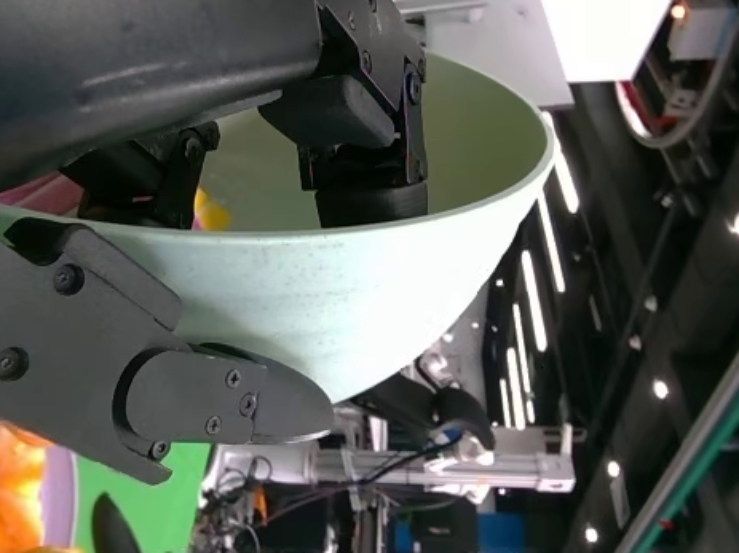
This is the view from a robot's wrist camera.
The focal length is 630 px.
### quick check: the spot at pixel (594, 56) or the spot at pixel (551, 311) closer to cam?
the spot at pixel (594, 56)

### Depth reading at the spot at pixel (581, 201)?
6.53 m

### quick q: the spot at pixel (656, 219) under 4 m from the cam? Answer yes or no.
no

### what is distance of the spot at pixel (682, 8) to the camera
4.37 m

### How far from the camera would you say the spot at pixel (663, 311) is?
5.78 m

